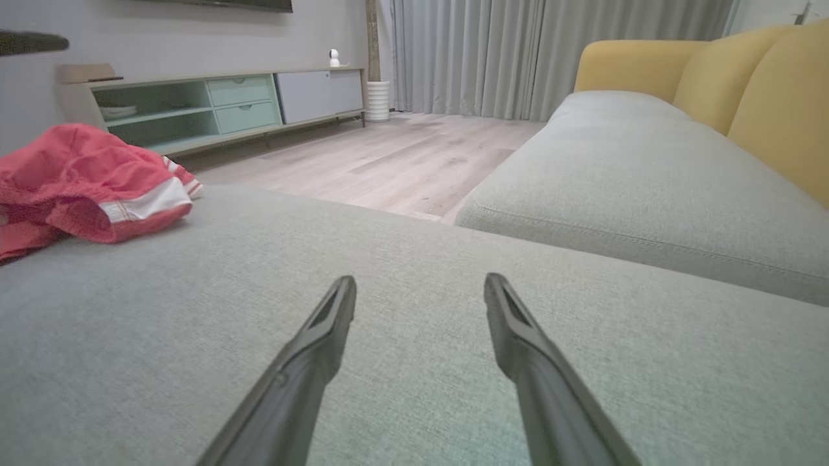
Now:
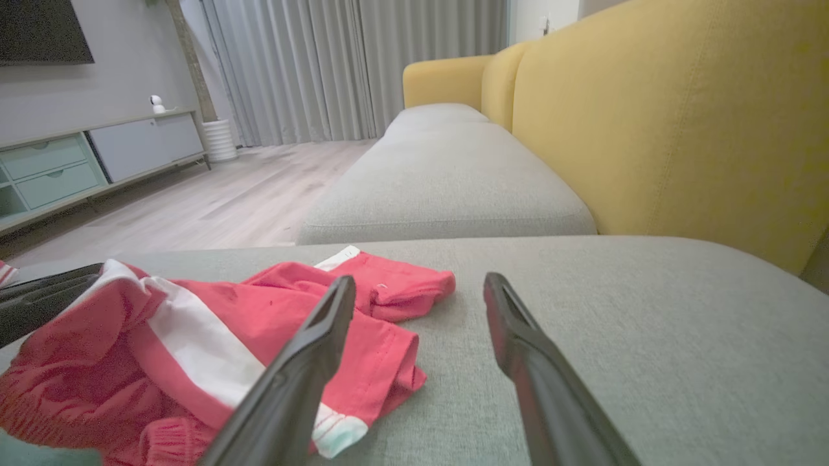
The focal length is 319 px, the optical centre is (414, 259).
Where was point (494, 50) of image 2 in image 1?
[706, 37]
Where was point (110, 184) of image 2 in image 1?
[284, 124]
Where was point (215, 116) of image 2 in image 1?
[379, 77]
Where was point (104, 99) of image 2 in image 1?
[293, 47]
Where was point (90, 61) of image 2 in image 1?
[290, 10]
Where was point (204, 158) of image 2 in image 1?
[361, 115]
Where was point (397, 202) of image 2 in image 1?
[600, 203]
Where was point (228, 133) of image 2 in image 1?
[387, 94]
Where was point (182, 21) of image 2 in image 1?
out of view
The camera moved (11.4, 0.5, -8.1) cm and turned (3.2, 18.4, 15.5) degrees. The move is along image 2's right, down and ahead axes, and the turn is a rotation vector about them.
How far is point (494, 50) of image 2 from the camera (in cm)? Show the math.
Match in image 1: (706, 37)
Lens distortion: too large to triangulate
Estimated depth: about 314.6 cm
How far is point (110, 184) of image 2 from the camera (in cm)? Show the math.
Match in image 1: (284, 124)
Lens distortion: too large to triangulate
Estimated depth: about 190.9 cm
